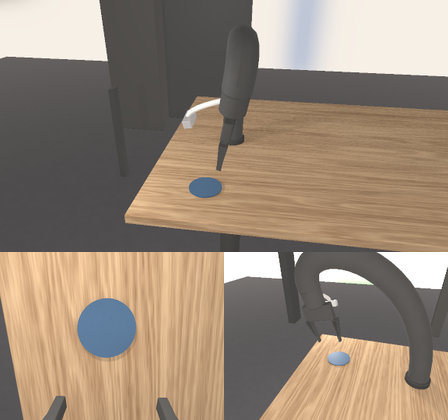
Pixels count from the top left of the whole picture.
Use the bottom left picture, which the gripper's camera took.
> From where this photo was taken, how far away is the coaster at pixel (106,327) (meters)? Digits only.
0.230
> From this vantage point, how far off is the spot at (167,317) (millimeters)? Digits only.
256
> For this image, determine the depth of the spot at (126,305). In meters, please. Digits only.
0.235
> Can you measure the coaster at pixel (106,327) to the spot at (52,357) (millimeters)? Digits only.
100
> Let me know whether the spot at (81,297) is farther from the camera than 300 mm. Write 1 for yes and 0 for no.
0
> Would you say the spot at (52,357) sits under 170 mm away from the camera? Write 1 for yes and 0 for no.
0
